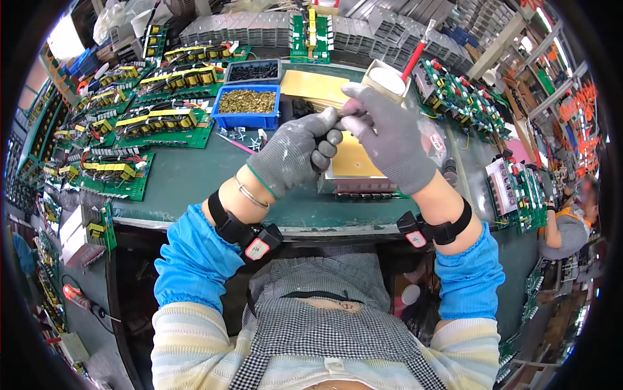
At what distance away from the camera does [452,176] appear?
0.41m

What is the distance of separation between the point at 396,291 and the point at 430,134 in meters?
0.66

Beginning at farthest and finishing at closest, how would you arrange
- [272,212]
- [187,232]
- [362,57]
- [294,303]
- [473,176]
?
[362,57], [473,176], [272,212], [294,303], [187,232]

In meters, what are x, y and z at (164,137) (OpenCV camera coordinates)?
(-0.371, -0.138, 0.394)

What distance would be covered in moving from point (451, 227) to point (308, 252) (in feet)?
1.32

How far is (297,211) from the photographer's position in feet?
1.25

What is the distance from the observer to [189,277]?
0.21m

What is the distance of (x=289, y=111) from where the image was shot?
0.42 metres

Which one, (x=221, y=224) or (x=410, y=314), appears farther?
(x=410, y=314)

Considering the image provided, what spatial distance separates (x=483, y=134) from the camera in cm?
54.7

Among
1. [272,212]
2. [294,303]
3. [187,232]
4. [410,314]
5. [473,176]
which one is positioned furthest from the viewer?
[410,314]

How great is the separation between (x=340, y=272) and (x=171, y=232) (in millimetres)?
401

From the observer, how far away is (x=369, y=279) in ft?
1.57

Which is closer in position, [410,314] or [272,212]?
[272,212]

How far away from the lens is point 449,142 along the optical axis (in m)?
0.49

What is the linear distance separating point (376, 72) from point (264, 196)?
1.297 ft

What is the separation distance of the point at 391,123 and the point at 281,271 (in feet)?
1.44

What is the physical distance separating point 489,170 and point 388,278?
1.974 ft

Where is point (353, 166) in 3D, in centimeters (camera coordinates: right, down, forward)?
(7.2, -4.3, 32.2)

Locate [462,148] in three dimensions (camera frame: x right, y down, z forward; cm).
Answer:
(51.2, -14.5, 51.1)

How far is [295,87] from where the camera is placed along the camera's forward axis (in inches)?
17.33

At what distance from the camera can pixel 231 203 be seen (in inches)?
9.42

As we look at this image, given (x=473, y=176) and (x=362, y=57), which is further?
(x=362, y=57)
